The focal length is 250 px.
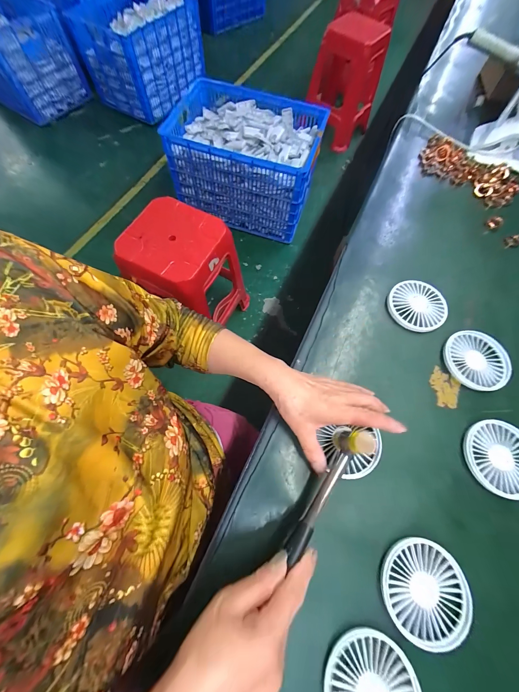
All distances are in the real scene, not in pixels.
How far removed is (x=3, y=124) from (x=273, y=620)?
7.661ft

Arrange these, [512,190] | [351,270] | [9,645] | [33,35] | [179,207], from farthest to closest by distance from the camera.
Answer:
[33,35] → [179,207] → [512,190] → [351,270] → [9,645]

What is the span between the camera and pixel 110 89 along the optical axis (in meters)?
1.25

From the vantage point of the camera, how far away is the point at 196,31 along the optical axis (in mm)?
1091

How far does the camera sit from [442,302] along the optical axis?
15.47 inches

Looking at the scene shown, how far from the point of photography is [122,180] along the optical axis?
58.05 inches

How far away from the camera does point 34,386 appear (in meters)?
0.16

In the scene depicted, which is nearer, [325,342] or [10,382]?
[10,382]

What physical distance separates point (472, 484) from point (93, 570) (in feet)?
1.31

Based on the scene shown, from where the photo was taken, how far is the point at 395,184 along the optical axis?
511 millimetres

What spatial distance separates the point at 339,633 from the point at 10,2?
226.1cm

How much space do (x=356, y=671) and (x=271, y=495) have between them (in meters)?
0.17

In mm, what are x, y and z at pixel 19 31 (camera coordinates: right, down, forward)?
(-1070, -1404, 1119)

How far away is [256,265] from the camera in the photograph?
1279mm

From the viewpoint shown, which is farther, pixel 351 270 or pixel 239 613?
pixel 351 270

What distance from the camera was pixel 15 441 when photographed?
0.482 ft

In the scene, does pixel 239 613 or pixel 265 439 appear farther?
pixel 265 439

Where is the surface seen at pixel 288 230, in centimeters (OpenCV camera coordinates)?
(14.6, -58.3, 126.9)

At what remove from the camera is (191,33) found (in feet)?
3.61

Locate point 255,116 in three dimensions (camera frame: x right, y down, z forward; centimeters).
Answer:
(-1.8, -98.6, 107.8)

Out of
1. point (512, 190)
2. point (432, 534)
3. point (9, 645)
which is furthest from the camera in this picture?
point (512, 190)

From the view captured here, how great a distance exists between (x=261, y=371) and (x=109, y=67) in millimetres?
1687

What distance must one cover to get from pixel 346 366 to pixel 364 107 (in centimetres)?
198.8
